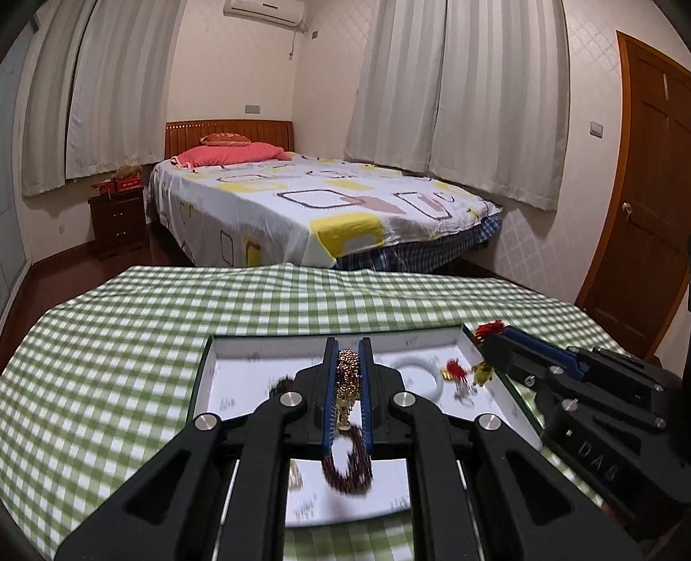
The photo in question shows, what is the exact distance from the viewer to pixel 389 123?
1.747 meters

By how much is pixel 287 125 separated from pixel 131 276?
2.646 metres

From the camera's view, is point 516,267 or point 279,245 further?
point 516,267

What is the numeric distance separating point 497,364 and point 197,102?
8.859ft

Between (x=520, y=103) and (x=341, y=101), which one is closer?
(x=520, y=103)

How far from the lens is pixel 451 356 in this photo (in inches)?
13.45

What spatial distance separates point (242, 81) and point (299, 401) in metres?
2.886

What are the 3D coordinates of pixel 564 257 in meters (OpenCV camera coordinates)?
(1.347, -0.138, 1.287)

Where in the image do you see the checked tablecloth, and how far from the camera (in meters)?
(127,348), 0.277 meters

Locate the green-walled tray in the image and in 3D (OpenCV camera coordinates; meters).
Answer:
(199, 383), at (-0.144, 0.102, 0.230)

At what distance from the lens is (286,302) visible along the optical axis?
418 mm

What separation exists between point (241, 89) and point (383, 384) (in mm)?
2870

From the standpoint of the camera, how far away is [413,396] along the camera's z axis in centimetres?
7.8

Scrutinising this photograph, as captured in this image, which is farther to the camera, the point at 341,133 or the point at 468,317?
the point at 341,133

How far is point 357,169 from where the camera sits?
69.22 inches

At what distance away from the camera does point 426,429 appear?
0.064 meters

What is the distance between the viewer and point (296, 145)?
263.2 centimetres

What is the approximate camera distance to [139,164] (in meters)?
1.576

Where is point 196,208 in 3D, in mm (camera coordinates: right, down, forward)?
(-611, -291, 976)
